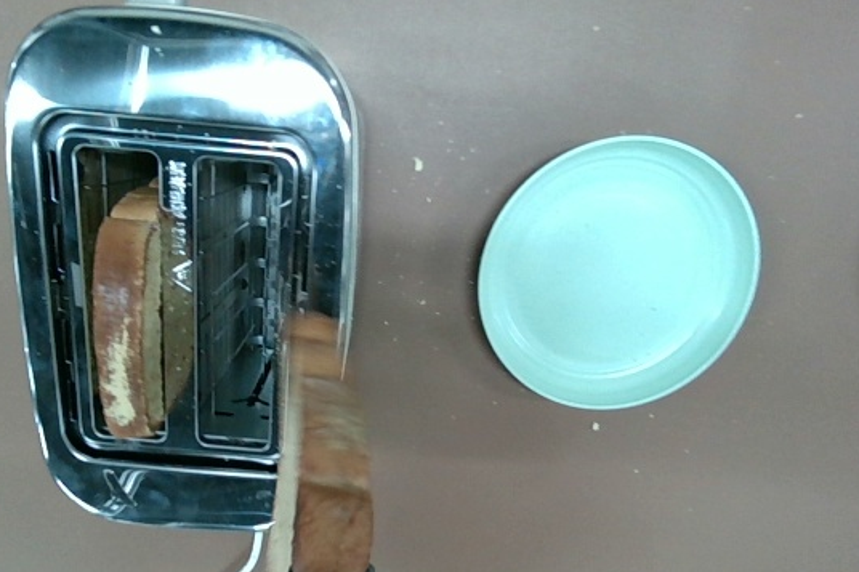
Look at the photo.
How broad is the blue plate near (617,277)? (Unit: inches)

7.8

